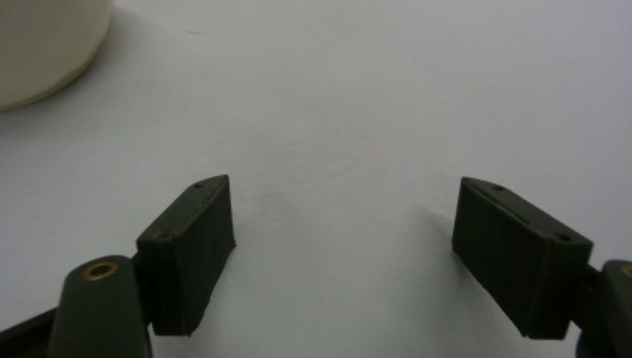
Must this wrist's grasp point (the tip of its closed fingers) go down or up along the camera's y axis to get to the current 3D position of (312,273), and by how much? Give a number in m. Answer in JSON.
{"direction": "down", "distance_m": 0.024}

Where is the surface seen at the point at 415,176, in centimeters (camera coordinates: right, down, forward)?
(3.7, -0.1, 12.1)

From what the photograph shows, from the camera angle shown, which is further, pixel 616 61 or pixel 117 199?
pixel 616 61

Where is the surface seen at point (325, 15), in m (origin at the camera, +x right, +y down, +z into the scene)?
(0.005, -0.082, 0.163)

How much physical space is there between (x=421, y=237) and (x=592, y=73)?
0.409 ft

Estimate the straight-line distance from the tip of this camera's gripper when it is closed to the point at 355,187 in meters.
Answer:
0.008

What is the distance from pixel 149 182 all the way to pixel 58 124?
0.048 meters

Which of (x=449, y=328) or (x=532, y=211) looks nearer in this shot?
(x=532, y=211)

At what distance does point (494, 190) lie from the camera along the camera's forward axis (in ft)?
0.269

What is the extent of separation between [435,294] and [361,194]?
0.132 feet

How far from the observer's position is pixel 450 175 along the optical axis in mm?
122

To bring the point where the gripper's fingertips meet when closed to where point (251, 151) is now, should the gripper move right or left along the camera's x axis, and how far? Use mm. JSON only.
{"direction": "left", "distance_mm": 33}

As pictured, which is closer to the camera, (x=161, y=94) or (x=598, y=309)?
(x=598, y=309)

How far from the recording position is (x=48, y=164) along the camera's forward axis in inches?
4.59

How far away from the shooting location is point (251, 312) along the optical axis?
0.097 m

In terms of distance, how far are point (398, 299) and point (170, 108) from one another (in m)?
0.112

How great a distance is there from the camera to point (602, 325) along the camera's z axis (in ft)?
0.187

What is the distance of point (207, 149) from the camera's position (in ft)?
0.401

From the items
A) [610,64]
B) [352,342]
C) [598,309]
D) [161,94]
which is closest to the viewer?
[598,309]

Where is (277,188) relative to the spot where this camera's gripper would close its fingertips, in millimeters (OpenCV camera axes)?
(-22, -3, 4)

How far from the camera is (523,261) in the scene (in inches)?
2.64

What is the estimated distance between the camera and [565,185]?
0.123m

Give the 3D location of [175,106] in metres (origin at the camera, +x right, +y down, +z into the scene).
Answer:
(-0.057, -0.029, 0.131)

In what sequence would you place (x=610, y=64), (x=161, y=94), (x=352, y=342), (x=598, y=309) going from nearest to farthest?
(x=598, y=309) < (x=352, y=342) < (x=161, y=94) < (x=610, y=64)

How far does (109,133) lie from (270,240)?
0.251 feet

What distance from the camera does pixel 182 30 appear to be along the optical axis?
15.4 cm
